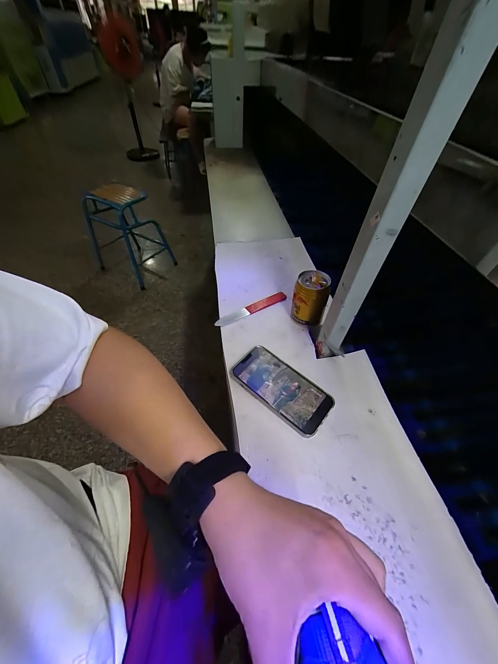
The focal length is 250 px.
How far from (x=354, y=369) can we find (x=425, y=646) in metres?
0.31

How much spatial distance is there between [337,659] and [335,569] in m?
0.04

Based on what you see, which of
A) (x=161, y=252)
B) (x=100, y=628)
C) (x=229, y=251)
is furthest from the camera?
(x=161, y=252)

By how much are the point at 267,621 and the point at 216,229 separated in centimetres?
161.4

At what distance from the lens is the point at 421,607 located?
0.27m

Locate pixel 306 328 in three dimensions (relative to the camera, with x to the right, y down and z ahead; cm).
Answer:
(11.1, -0.6, 49.4)

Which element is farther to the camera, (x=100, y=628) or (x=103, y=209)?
(x=103, y=209)

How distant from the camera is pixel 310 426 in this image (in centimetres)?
37.3

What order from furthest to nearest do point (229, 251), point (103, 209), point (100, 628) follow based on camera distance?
point (103, 209) → point (229, 251) → point (100, 628)

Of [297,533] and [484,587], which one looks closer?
[297,533]

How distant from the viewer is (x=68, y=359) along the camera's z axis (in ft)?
0.76

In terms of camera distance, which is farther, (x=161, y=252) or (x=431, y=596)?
(x=161, y=252)

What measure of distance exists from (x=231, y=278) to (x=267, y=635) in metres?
0.54

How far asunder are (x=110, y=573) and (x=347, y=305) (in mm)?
436

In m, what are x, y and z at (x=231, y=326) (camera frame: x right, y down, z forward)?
(-0.034, -0.011, 0.497)

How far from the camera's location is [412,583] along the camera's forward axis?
27.6cm

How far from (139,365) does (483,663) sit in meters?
0.44

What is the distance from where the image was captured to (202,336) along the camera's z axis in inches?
51.79

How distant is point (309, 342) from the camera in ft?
1.56

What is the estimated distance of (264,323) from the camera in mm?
505

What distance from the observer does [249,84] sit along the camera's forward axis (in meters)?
1.02

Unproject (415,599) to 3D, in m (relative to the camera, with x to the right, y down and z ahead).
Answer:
(0.176, 0.282, 0.268)

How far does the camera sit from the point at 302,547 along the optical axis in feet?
0.53
